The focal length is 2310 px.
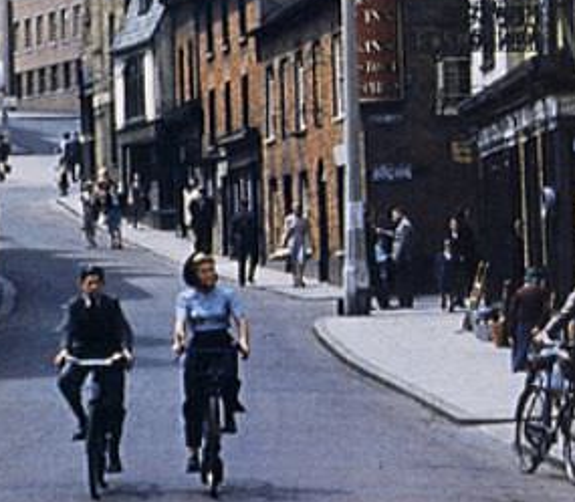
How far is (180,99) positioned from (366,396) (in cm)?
4860

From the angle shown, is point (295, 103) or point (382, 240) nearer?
point (382, 240)

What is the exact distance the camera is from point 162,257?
2369 inches

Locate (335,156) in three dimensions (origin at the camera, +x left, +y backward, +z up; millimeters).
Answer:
(-1078, -51483, 2111)

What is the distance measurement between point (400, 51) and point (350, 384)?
20844mm

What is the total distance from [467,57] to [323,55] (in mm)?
8897

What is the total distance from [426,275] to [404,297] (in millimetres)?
4879

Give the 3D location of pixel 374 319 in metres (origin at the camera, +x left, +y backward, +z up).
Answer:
(-1.48, -39.48, -1.17)

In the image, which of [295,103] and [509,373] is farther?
[295,103]

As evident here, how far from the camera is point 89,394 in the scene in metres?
17.3

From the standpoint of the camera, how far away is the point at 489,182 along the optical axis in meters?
40.1

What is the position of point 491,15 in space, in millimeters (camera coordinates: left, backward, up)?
(-3127, -35471, 3623)

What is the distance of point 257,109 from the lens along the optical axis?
62.4 m

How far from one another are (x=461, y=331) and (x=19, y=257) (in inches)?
1046

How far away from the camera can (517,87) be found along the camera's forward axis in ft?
110

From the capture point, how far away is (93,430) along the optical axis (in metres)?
16.8

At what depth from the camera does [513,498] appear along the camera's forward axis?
16.9 m

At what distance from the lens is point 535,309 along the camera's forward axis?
2607 cm

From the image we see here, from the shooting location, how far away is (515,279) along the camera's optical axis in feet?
119

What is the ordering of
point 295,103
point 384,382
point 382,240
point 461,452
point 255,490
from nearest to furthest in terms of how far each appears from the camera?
point 255,490, point 461,452, point 384,382, point 382,240, point 295,103

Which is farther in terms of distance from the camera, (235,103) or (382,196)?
(235,103)

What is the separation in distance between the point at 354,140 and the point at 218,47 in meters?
29.3

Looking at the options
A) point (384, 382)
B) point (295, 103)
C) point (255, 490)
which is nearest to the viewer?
point (255, 490)
